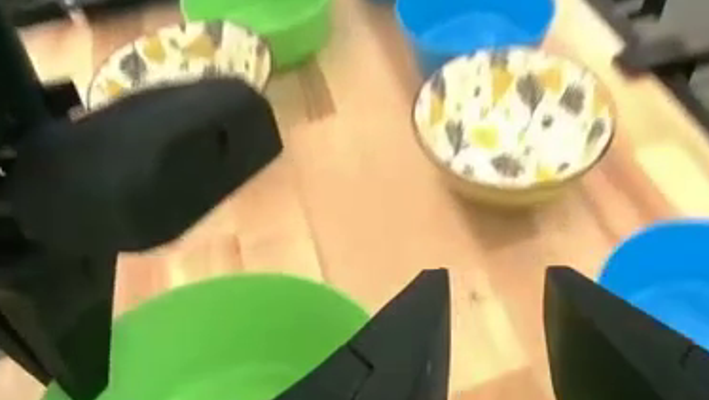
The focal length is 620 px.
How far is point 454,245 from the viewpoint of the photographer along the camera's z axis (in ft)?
1.245

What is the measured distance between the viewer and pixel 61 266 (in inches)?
8.00

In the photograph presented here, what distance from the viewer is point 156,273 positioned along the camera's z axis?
400mm

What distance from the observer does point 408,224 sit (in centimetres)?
39.5

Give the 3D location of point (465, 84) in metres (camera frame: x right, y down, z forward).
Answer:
(0.075, -0.078, 0.408)

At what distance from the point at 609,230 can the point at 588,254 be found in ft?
0.078

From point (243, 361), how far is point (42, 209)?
0.144 metres

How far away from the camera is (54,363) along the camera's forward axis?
0.227 meters

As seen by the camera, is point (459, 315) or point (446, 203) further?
point (446, 203)

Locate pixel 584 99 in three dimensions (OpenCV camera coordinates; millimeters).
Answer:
(150, -65, 382)

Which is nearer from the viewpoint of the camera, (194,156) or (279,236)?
(194,156)

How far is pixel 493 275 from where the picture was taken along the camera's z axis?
362 mm

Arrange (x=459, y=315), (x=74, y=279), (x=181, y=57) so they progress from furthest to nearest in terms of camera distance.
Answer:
(x=181, y=57)
(x=459, y=315)
(x=74, y=279)

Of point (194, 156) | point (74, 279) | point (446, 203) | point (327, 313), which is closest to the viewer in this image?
point (194, 156)

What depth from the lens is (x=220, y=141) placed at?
182 mm

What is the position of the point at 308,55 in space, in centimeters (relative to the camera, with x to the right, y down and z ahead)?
(-3.5, -11.6, 50.4)

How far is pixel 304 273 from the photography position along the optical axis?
383mm

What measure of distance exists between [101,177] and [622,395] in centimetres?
12.8

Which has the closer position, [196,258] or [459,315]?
[459,315]

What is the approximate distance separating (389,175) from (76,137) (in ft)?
0.901

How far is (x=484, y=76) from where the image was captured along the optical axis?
408 millimetres

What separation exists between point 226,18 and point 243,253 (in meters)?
0.235

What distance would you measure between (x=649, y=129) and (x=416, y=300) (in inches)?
15.28
